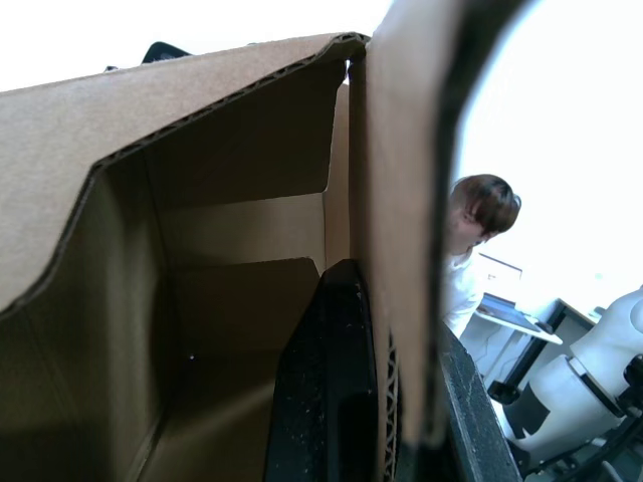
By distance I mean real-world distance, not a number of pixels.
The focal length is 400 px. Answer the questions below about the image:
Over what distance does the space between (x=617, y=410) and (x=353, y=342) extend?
37.3 cm

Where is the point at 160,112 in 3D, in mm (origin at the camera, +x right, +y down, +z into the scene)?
(-24, -19, 57)

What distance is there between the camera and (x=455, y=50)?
6.6 cm

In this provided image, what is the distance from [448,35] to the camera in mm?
68

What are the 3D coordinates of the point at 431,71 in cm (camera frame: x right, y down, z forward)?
(2.0, -3.1, 7.3)

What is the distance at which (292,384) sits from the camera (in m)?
0.066

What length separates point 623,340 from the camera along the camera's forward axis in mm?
330

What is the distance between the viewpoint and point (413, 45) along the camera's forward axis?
0.266 ft

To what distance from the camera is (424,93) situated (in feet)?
0.246

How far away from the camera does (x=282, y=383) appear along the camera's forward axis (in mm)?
66

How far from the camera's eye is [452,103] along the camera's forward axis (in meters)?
0.069

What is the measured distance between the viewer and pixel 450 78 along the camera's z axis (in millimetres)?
67

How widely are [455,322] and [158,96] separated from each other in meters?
1.054

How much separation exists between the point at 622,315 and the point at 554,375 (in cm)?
7.9

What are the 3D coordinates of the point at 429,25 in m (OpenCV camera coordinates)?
(0.020, -0.040, 0.074)

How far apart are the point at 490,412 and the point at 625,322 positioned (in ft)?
1.142
